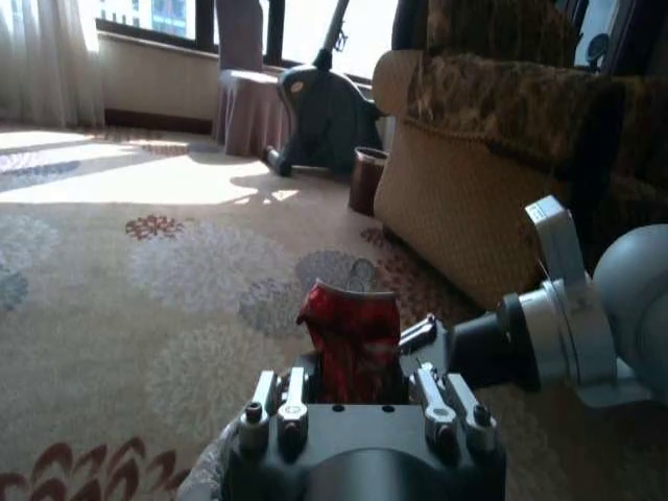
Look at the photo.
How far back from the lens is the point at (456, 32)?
The point at (456, 32) sits about 1.35 m away.
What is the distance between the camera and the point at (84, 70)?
I'd estimate 2.27 m.
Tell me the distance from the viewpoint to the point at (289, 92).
Estimated at 2.25 m.
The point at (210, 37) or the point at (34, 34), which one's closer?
The point at (34, 34), by the look of it.
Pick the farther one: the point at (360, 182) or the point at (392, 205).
The point at (360, 182) is further.
